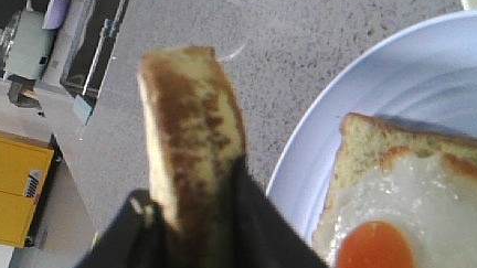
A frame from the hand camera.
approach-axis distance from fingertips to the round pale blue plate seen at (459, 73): 12.0 cm
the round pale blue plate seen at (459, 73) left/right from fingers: 11.2 cm to the right
